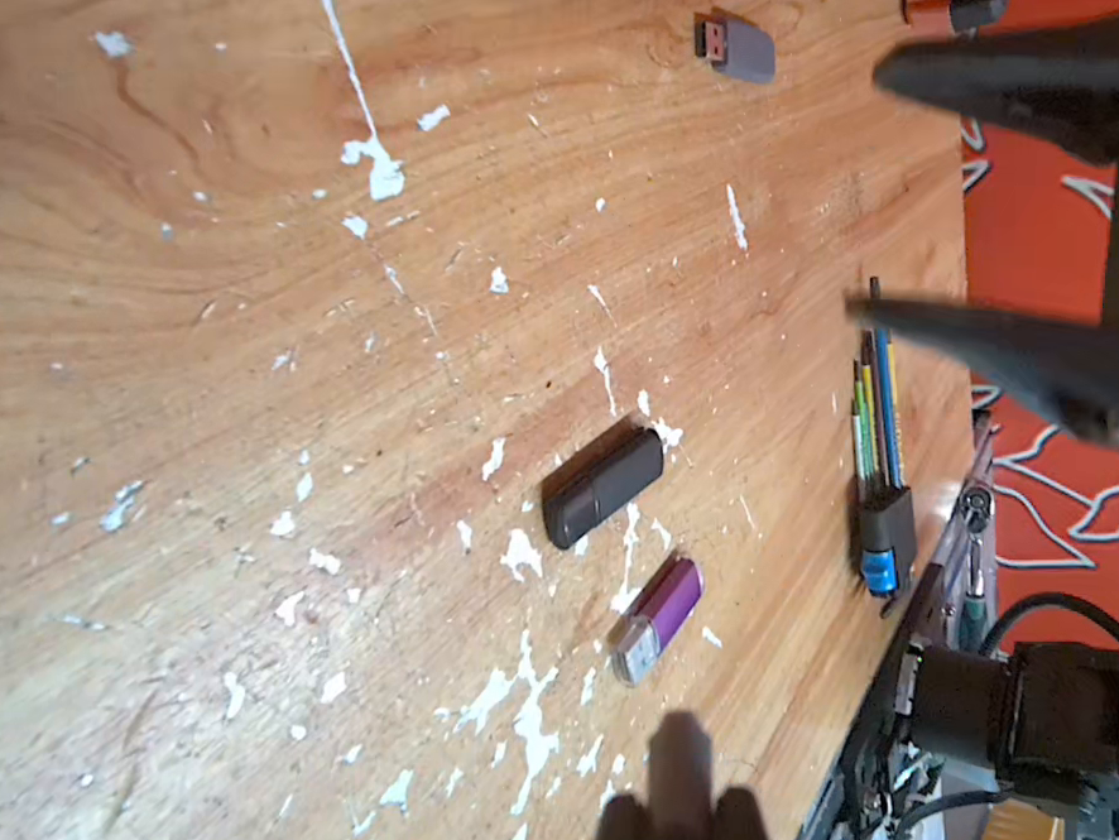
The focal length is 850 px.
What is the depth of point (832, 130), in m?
0.429
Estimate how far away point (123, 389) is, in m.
0.149
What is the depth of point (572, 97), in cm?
25.1
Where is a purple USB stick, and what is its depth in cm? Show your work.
Pixel: (652, 623)
Opposite edges: (616, 675), (694, 565)
Apparent size = √((694 − 616)² + (675 − 565)²) = 135 px
Real size ≈ 4.7 cm
Depth = focal length × real size ÷ apparent size = 850 × 4.7 ÷ 135 = 29.6 cm
